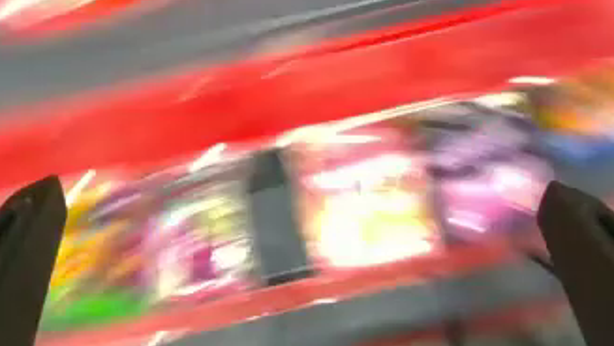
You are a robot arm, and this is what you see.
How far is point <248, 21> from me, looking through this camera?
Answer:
23.2 cm.
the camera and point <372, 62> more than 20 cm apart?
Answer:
Yes.
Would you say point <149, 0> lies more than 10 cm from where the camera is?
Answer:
Yes.
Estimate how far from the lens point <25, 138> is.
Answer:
22.7 cm.
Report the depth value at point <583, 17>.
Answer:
24.2 cm.
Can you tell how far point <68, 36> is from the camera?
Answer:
23.1 cm.
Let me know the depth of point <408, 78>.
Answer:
24.3 cm.
